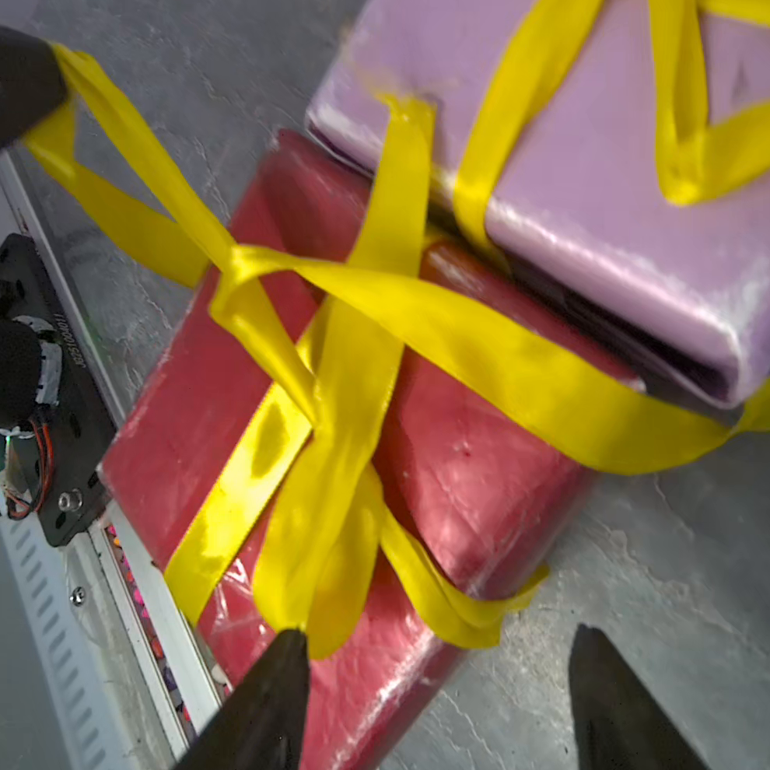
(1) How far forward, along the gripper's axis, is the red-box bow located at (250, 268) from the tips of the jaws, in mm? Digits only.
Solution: 65
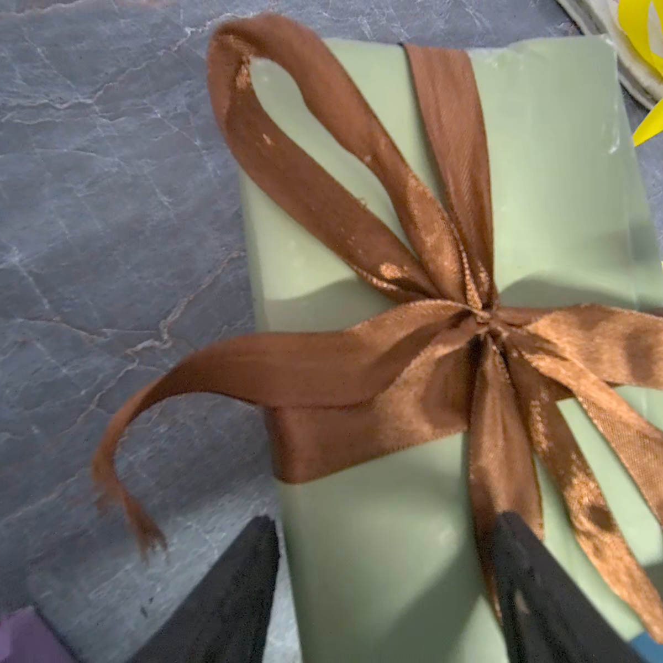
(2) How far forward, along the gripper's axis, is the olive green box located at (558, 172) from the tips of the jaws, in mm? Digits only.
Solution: 65
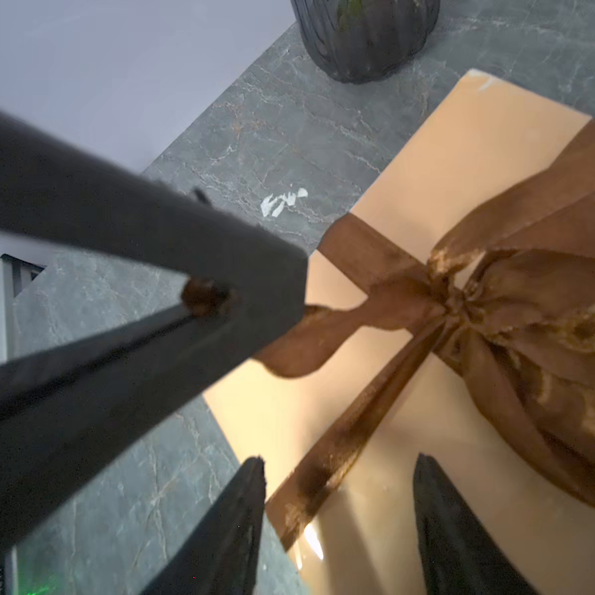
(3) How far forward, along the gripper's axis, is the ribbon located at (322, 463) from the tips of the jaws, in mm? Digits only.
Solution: 8
